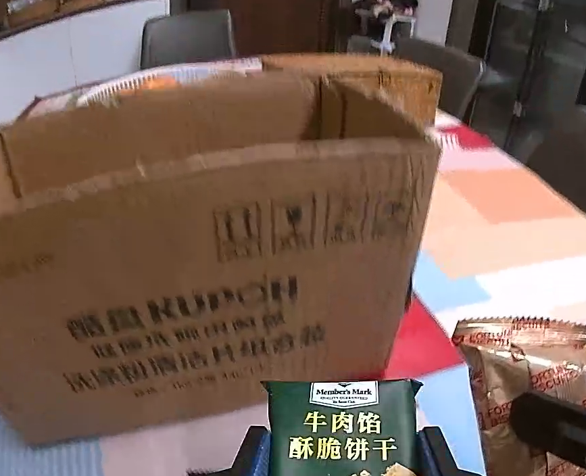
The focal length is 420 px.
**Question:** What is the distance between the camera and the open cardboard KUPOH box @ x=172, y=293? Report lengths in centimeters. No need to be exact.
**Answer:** Roughly 16 cm from the viewpoint.

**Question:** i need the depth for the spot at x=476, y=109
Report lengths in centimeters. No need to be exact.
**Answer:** Roughly 185 cm.

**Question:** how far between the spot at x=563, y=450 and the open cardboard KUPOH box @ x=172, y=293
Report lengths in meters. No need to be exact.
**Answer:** approx 0.15 m

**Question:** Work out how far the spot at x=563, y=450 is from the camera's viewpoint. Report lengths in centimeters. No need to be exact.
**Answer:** Depth: 10 cm.

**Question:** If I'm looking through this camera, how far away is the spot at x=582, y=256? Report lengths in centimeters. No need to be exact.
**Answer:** Roughly 37 cm from the viewpoint.

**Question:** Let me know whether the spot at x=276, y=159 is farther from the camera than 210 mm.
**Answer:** no

